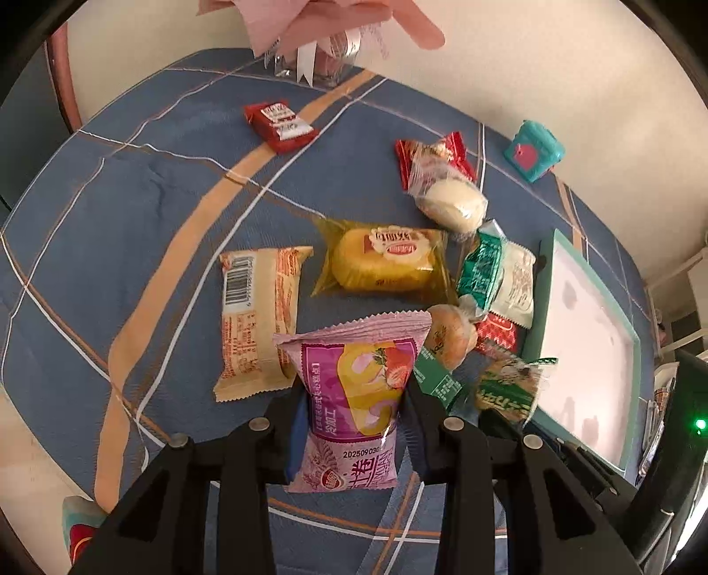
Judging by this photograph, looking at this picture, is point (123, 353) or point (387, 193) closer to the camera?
point (123, 353)

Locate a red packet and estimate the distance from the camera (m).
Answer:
[281,126], 0.223 m

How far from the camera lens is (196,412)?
5.71 inches

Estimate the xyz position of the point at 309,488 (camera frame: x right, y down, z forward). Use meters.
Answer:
(-0.020, 0.088, 0.106)

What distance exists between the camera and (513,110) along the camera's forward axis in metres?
0.340

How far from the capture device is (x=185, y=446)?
61mm

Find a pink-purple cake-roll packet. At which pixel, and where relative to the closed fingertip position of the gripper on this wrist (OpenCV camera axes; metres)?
[354,398], offset (0.001, 0.000, -0.034)

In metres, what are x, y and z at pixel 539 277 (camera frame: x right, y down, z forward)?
(0.207, -0.030, 0.250)

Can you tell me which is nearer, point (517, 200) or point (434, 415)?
point (434, 415)

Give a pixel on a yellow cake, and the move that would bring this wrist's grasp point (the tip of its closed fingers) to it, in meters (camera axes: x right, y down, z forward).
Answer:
(385, 261), offset (0.021, -0.062, 0.040)

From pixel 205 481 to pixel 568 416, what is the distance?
0.325 m

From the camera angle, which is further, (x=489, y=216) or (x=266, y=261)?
(x=489, y=216)

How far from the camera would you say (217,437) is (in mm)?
143

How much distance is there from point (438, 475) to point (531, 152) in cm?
45.8

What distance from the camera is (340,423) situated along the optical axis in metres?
0.096

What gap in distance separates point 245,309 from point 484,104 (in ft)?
1.729

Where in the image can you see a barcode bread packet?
[257, 319]

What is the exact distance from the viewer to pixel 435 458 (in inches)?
2.63

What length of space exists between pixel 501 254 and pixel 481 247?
15 mm

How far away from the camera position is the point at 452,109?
1.247 ft

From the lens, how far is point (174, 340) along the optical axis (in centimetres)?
15.8
